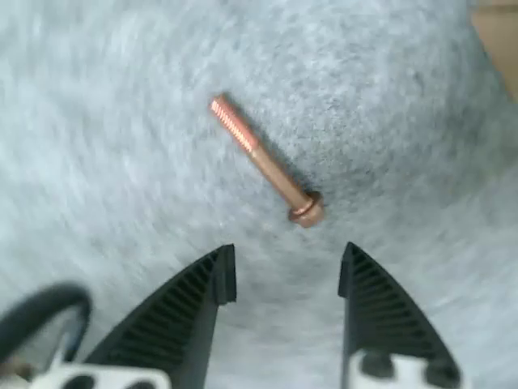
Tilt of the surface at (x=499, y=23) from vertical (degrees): 2 deg
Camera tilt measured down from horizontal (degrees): 65 deg
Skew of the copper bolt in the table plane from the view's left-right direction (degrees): 46 deg
